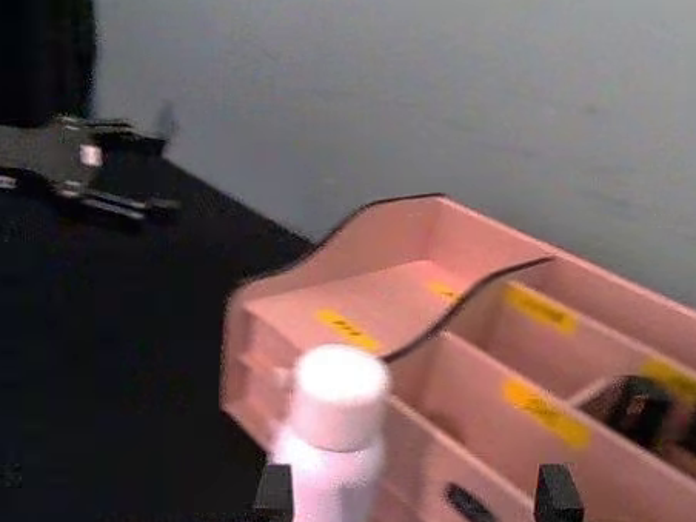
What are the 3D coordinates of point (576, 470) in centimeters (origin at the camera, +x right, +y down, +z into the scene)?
(11.3, 10.4, 28.8)

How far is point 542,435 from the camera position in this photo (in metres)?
0.300

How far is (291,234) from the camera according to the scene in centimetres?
71.8

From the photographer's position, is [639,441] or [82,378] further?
[82,378]

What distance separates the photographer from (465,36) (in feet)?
1.708

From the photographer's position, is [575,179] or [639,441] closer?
[639,441]

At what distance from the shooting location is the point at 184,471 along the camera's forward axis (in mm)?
359

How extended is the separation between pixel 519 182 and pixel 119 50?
702 mm

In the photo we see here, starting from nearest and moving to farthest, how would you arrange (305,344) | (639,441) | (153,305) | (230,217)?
(639,441) → (305,344) → (153,305) → (230,217)

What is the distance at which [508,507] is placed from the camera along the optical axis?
25.2cm

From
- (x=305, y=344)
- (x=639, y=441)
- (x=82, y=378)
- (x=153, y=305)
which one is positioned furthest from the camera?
(x=153, y=305)

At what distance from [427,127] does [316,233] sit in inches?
7.93

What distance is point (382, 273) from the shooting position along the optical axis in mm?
458

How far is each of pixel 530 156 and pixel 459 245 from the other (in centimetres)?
10.4

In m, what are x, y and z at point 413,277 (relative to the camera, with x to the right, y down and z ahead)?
(0.050, 0.013, 0.458)

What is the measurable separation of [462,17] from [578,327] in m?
0.304

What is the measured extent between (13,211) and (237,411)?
410 millimetres

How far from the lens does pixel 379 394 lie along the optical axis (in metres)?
0.219

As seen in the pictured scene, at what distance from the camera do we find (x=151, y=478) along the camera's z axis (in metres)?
0.351

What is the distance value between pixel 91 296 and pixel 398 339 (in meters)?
0.295

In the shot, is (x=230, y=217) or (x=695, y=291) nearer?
(x=695, y=291)

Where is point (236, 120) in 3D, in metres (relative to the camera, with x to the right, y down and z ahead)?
(-0.138, -0.174, 0.774)

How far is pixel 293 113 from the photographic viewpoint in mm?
695
